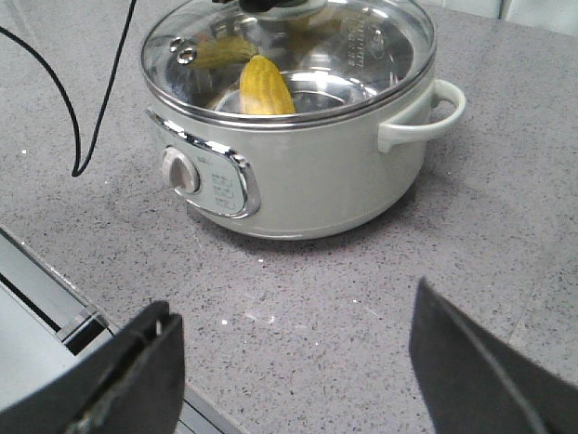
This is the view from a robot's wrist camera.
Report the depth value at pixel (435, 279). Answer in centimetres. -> Looks like 37 centimetres.
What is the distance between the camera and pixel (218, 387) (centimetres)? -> It's 32 centimetres away.
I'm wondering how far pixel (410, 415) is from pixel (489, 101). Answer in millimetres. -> I get 374 millimetres.
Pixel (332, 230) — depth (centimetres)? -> It's 37 centimetres away.
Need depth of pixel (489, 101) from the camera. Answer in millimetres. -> Approximately 525 millimetres.
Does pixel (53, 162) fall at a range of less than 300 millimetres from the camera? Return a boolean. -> False
